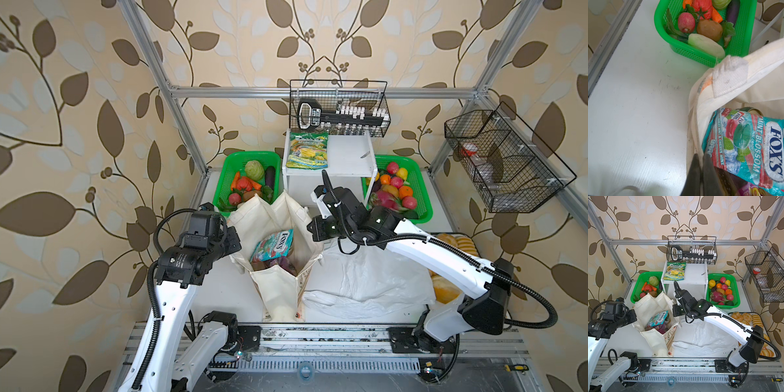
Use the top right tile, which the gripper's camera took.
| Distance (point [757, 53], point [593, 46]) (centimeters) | 45.8 |
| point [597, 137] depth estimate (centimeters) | 31.1 |
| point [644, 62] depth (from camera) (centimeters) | 35.9 |
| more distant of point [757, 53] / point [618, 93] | point [618, 93] |
